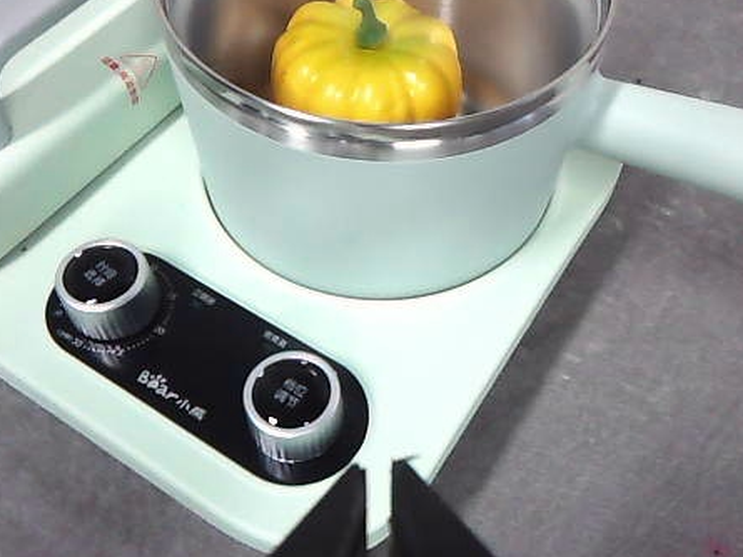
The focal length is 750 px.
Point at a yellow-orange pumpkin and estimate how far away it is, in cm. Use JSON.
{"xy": [366, 60], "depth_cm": 29.3}
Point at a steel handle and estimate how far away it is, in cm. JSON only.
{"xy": [14, 44], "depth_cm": 27.1}
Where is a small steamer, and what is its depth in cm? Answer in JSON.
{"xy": [396, 194], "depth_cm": 24.1}
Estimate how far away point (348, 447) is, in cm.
25.7
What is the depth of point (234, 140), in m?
0.248
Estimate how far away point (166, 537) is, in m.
0.298
